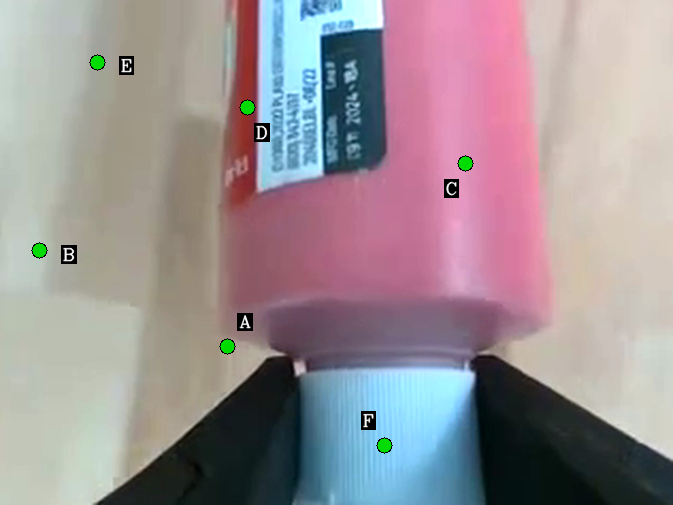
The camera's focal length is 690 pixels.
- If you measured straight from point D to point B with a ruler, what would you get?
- 100 mm
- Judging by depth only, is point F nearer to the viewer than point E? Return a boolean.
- True
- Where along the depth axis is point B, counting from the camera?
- 175 mm
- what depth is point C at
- 92 mm
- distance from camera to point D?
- 99 mm
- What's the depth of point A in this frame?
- 163 mm
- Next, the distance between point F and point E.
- 130 mm
